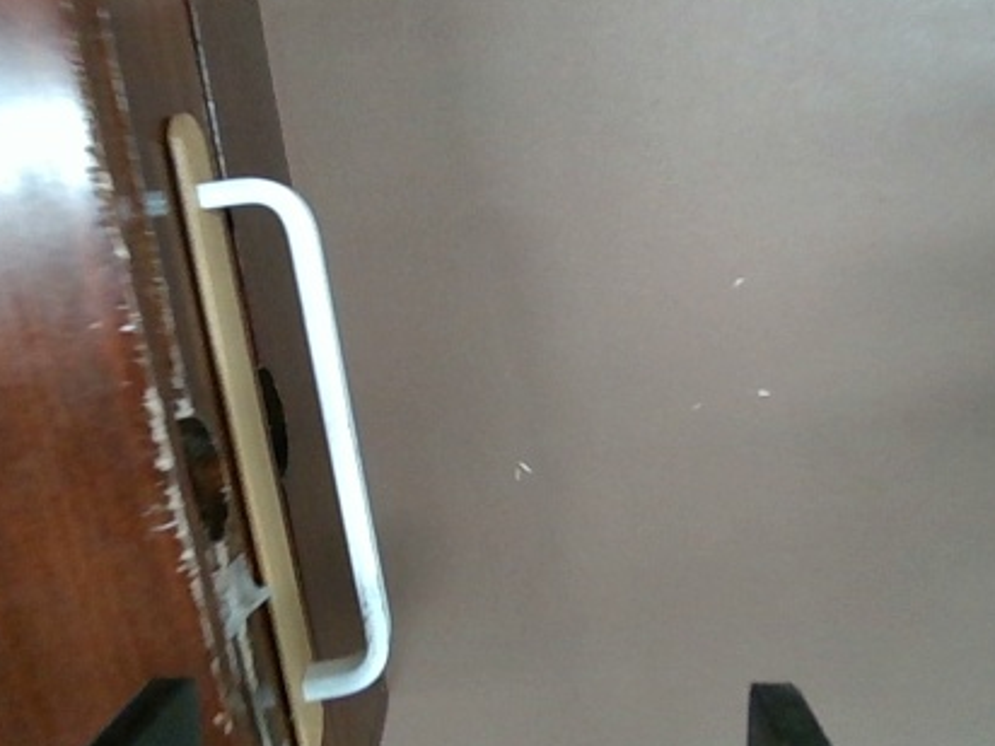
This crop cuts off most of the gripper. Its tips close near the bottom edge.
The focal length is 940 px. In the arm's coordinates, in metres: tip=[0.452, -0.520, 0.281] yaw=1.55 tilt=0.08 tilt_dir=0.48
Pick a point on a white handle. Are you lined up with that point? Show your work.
White handle: at (356, 672)
Where the gripper would land: (485, 413)
Error right in the picture ≈ -0.044 m
Error up in the picture ≈ -0.055 m
Picture right, in the arm's axes = (cos(yaw), sin(yaw)) = (cos(1.55), sin(1.55)) = (0.021, 1.000)
Picture up, in the arm's axes = (-sin(yaw), cos(yaw)) = (-1.000, 0.021)
Move = error right × picture right + error up × picture up = -0.044 × (0.021, 1.000) + (-0.055) × (-1.000, 0.021) = (0.054, -0.045) m
Target = tip + move = (0.452, -0.520) + (0.054, -0.045) = (0.506, -0.565) m
Distance to move = √(0.054² + (-0.045)²) = 0.070 m
Lined up (within 0.02 m)? 0.070 ≥ 0.02, so no
